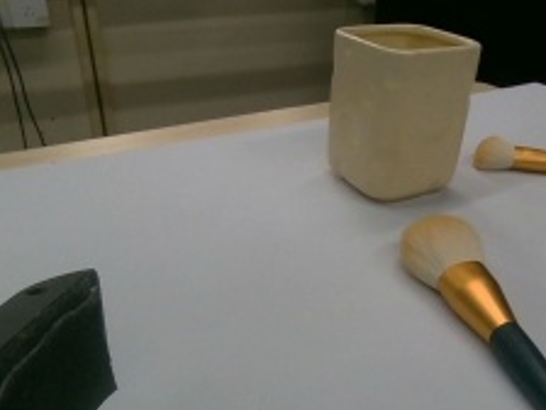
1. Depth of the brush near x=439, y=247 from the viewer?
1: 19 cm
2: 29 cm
2
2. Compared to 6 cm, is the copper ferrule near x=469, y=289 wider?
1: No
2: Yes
1
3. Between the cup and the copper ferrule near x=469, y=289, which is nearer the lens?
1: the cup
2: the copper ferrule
2
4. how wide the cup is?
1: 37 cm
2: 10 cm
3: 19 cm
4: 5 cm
2
